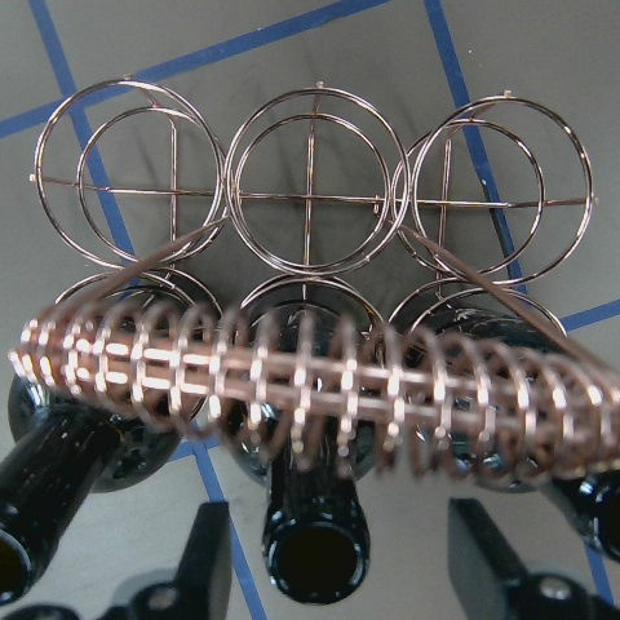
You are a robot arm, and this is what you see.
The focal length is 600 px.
Q: What forward advance puts the fingertips level with the point at [310, 196]? Measure in m. Number only.
A: 0.24
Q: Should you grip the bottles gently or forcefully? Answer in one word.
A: Gently
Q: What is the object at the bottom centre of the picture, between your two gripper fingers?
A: A dark glass bottle
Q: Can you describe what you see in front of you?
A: I see a copper-coloured wire rack with round rings and a coiled bar across it, seen from above. Three dark glass bottles are in the near row of the rack, and the far row of rings is empty. The surface underneath is grey with blue lines, and parts of my gripper show at the bottom.
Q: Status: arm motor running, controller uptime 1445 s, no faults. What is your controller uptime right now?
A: My controller uptime is 1445 s.
Q: How far should the fingers shift up or down, in the wrist frame, to be in line with the handle at [342, 388]? Measure in m. Number only. Use signs: + is down.
A: -0.06
